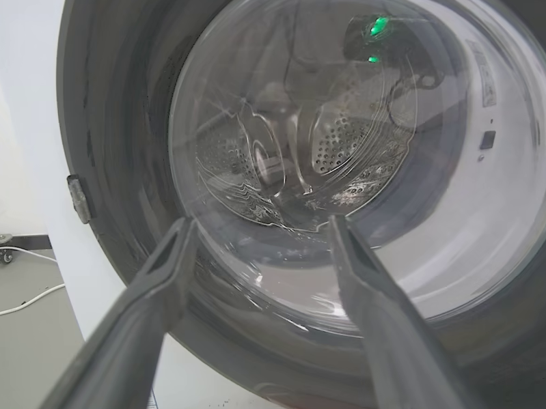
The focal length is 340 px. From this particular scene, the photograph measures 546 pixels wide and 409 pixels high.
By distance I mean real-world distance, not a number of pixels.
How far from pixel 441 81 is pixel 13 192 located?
111.8 cm

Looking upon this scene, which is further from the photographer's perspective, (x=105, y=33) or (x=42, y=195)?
(x=42, y=195)

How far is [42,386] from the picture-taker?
0.628m

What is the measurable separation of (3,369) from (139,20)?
76.6cm

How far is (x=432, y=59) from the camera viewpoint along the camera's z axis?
34.9 cm

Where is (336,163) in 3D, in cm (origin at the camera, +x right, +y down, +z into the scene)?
(7.8, -5.1, 42.0)

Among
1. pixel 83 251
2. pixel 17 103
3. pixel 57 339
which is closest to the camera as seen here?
pixel 17 103

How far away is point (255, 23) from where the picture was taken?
31.6 centimetres

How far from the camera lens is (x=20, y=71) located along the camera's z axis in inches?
11.65

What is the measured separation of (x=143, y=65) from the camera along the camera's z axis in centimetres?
29.0

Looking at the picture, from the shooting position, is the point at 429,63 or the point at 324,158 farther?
the point at 324,158

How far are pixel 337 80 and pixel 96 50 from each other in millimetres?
234

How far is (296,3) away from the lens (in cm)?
31.2

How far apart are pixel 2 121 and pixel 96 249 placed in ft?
2.482

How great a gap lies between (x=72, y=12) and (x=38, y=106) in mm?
101

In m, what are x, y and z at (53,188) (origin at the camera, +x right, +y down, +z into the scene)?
(-0.228, -0.016, 0.344)

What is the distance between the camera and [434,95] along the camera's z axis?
371 mm

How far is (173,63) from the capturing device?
30.6 cm

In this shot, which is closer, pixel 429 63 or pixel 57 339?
pixel 429 63

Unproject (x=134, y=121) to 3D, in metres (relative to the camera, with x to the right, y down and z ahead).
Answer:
(-0.128, -0.077, 0.310)

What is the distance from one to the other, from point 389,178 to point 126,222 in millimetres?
315

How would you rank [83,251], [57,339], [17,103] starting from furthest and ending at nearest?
[57,339]
[83,251]
[17,103]

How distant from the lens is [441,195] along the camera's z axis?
414 mm
